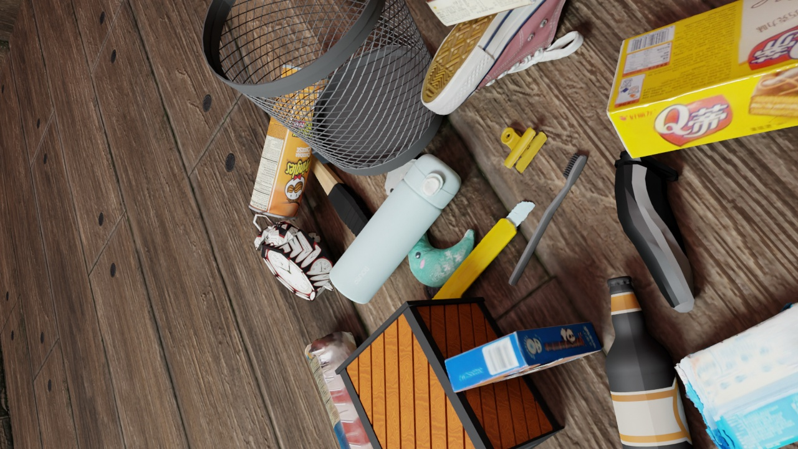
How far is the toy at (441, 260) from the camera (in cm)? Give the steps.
Edges: (471, 229), (423, 284)
Actual size across the line of sight ≈ 9.3 cm
Size in pixels = √((471 - 423)² + (284 - 229)²) = 73 px
Focal length ≈ 570 px
Depth = focal length · actual size / size in pixels = 570 · 9.3 / 73 = 72.6 cm
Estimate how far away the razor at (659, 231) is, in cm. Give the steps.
Edges: (651, 157), (675, 310)
Actual size across the line of sight ≈ 14.6 cm
Size in pixels = √((675 - 651)² + (310 - 157)²) = 155 px
Depth = focal length · actual size / size in pixels = 570 · 14.6 / 155 = 53.7 cm
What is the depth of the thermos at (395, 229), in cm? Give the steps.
Edges: (447, 164), (343, 295)
Actual size across the line of sight ≈ 21.2 cm
Size in pixels = √((447 - 343)² + (295 - 164)²) = 167 px
Depth = focal length · actual size / size in pixels = 570 · 21.2 / 167 = 72.4 cm
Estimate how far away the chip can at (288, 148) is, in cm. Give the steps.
Edges: (308, 87), (275, 217)
Actual size across the line of sight ≈ 20.1 cm
Size in pixels = √((308 - 275)² + (217 - 87)²) = 134 px
Depth = focal length · actual size / size in pixels = 570 · 20.1 / 134 = 85.5 cm
